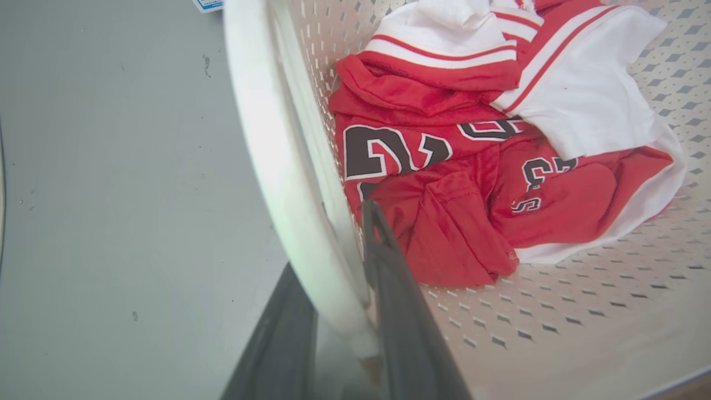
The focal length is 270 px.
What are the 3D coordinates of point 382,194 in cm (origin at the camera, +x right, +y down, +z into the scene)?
(2.3, 0.3, 22.1)

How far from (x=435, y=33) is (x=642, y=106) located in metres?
0.171

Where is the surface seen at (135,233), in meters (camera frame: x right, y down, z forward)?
(-0.226, 0.045, 0.277)

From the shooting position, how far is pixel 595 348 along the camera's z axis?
0.407 feet

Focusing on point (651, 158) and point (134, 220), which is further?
point (134, 220)

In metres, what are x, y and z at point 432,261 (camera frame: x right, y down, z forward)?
(0.058, 0.053, 0.204)

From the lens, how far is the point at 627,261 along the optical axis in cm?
17.1

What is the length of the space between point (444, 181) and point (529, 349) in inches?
4.77

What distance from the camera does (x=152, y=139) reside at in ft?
0.847

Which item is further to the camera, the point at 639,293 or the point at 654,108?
the point at 654,108

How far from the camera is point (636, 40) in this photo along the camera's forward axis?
0.195 m

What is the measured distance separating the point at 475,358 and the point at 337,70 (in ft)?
0.683

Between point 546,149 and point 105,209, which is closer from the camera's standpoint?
point 546,149

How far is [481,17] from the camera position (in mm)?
193

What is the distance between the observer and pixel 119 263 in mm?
275

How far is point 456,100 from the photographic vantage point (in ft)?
0.693

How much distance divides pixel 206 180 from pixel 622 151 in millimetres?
352

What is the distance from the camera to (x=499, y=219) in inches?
8.06

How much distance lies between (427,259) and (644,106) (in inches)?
8.17

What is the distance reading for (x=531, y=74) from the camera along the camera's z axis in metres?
0.199

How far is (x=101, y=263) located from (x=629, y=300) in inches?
17.23
